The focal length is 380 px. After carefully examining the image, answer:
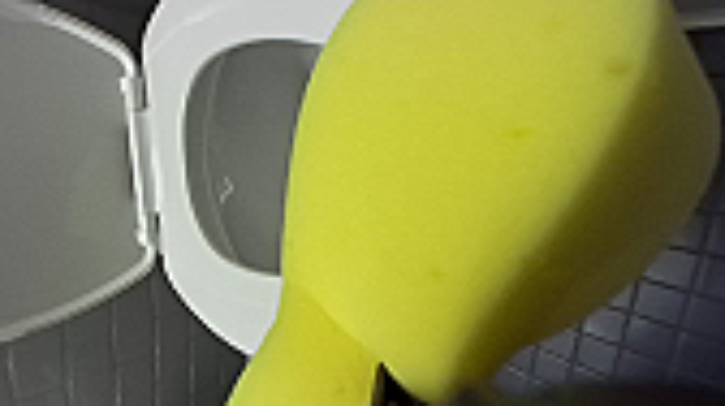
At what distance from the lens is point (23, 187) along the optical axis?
0.417m

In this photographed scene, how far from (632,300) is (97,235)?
69.4cm

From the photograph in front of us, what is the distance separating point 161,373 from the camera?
835mm

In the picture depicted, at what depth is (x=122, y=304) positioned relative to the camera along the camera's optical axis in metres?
0.739

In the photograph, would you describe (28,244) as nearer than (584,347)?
Yes

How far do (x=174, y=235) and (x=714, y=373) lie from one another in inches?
26.81

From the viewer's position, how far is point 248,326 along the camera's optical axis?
35.7 centimetres

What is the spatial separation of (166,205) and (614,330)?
24.54 inches

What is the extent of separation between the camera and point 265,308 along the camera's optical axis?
344 millimetres

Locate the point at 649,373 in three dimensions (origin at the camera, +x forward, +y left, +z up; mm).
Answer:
(505, -402, -226)

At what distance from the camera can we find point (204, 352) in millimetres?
906

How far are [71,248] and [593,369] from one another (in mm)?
712

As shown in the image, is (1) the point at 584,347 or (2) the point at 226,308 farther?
(1) the point at 584,347

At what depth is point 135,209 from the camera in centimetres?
47.1

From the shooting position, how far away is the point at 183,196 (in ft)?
1.441

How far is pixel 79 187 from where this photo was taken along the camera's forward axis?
0.442m

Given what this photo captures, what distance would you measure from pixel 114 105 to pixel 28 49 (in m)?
0.098

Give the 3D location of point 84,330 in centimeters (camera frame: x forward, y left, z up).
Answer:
(69.6, 49.9, -23.1)

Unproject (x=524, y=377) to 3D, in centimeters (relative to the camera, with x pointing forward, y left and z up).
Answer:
(61.2, -28.1, -28.0)

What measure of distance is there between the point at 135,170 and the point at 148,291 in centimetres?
41.0
